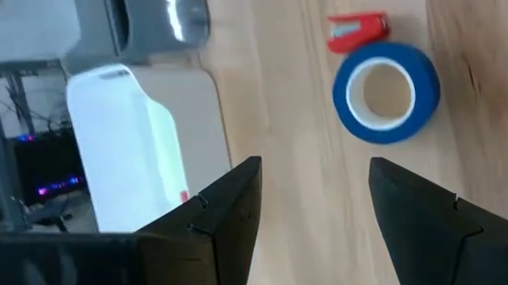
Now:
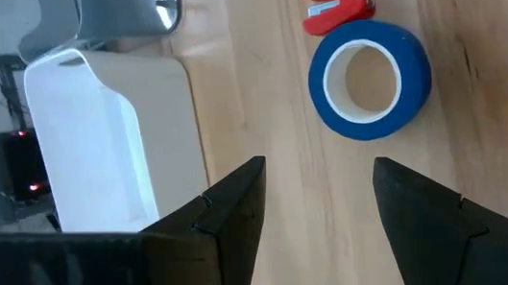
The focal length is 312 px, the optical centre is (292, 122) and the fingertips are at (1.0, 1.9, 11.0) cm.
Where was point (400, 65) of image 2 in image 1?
[414, 80]
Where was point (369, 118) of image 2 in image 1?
[386, 126]
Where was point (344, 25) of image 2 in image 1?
[363, 45]
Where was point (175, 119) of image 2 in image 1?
[205, 125]
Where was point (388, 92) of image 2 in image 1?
[403, 103]
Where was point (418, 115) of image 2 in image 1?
[429, 123]
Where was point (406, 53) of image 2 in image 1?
[419, 69]
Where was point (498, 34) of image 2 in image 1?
[498, 54]
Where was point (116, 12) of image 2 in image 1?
[152, 30]
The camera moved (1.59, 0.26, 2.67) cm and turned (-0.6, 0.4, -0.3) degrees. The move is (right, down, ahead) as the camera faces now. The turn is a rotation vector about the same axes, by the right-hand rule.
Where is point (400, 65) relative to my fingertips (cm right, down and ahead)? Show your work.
Same point in image 1: (414, 80)
Lens distortion: small
With the camera's turn undone = (414, 80) rotated by (0.6, -0.4, 0.3) degrees = (412, 77)
Shift in x = 412 - 400 = 12 px
Pixels from centre = 412 - 292 = 120 px
Depth = (focal length * move right - pixels from centre * move ahead) / shift = (312 * 1.59 - 120 * 2.67) / 12 = (496.08 - 320.4) / 12 = 175.68 / 12 = 14.6 cm
Right of the camera = (x - centre x) * depth / focal length = (400 - 292) * 14.6 / 312 = 5.1 cm
Down from the camera = (y - centre y) * depth / focal length = (65 - 122) * 14.6 / 312 = -2.7 cm
Offset = (right, down, depth) - fingertips = (5.1, -2.7, 14.6) - (1.0, 1.9, 11.0) = (4.1, -4.6, 3.6) cm
Would the fingertips close on that exact spot? no
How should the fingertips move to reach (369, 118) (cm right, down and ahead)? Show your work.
Same point in image 1: (386, 126)
Lens distortion: small
With the camera's turn undone = (386, 126) rotated by (0.6, -0.4, 0.3) degrees = (384, 123)
Shift in x = 384 - 369 = 15 px
Pixels from centre = 384 - 292 = 92 px
Depth = (focal length * move right - pixels from centre * move ahead) / shift = (312 * 1.59 - 92 * 2.67) / 15 = (496.08 - 245.64) / 15 = 250.44 / 15 = 16.7 cm
Right of the camera = (x - centre x) * depth / focal length = (369 - 292) * 16.7 / 312 = 4.1 cm
Down from the camera = (y - centre y) * depth / focal length = (118 - 122) * 16.7 / 312 = -0.2 cm
Offset = (right, down, depth) - fingertips = (4.1, -0.2, 16.7) - (1.0, 1.9, 11.0) = (3.1, -2.1, 5.7) cm
Would the fingertips close on that exact spot? no
